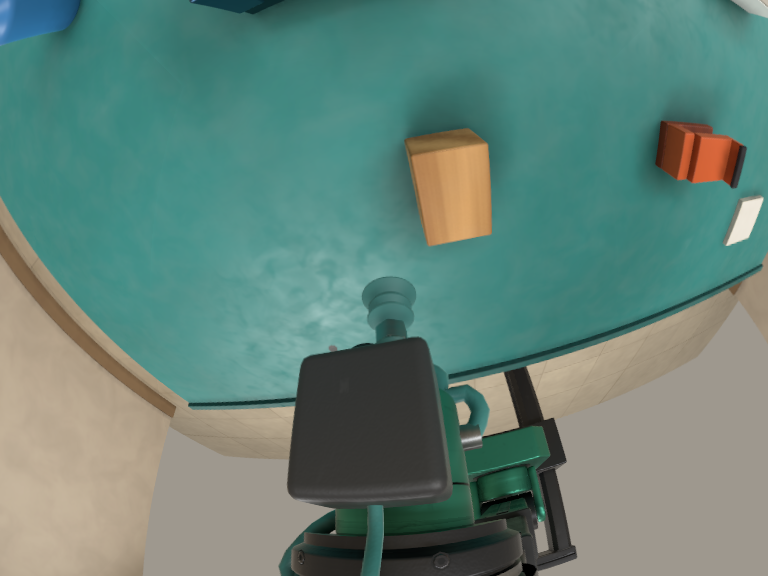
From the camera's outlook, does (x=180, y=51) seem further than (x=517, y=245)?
No

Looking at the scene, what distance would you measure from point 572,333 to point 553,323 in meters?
0.066

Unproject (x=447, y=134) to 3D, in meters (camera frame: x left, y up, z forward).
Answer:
(-0.050, 0.121, 0.209)

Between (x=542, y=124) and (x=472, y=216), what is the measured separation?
113 mm

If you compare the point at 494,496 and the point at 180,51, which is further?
the point at 494,496

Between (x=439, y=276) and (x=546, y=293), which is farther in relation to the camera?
(x=546, y=293)

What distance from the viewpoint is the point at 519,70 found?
0.178m

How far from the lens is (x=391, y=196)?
0.260 meters

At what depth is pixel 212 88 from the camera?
176 mm

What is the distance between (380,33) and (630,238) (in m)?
0.373

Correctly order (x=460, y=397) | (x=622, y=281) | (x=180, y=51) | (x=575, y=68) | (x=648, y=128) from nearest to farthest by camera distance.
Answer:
(x=460, y=397)
(x=180, y=51)
(x=575, y=68)
(x=648, y=128)
(x=622, y=281)

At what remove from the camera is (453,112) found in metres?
0.207

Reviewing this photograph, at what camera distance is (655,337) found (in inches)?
80.86

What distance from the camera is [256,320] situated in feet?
1.207

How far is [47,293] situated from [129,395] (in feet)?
4.109

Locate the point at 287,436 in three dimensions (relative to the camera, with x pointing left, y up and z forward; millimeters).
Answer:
(1092, -1681, 2961)

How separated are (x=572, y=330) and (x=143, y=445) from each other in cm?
340.8

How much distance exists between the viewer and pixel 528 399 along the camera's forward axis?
94.1 centimetres

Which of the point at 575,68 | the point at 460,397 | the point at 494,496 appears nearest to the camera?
the point at 460,397

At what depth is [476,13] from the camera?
14.7 centimetres

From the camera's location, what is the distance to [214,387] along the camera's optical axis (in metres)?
0.505

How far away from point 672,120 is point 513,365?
43.5cm

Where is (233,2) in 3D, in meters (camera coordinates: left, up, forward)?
(0.086, 0.162, 0.097)
